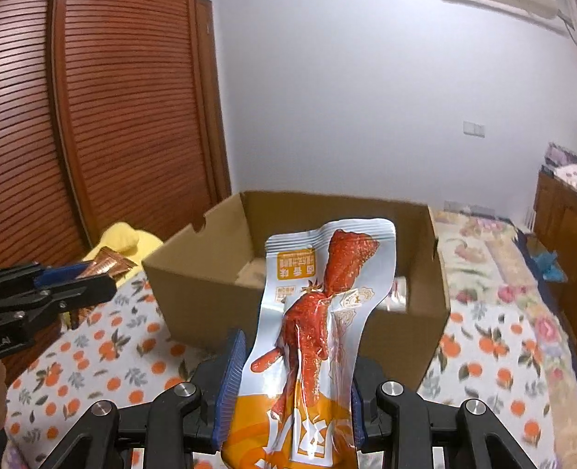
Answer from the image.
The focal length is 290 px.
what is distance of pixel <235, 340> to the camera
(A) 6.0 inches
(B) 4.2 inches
B
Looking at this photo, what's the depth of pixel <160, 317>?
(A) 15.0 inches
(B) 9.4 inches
A
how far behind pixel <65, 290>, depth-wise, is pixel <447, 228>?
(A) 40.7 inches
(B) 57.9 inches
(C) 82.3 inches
A
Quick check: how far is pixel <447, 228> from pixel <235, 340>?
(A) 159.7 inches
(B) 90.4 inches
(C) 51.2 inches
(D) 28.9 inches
C
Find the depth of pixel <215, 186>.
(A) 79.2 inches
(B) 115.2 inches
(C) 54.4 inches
C
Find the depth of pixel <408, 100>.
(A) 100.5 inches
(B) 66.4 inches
B
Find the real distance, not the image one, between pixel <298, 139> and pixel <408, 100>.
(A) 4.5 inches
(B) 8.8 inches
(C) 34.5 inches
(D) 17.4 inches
C
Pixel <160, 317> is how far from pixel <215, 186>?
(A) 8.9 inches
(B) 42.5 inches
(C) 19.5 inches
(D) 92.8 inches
B
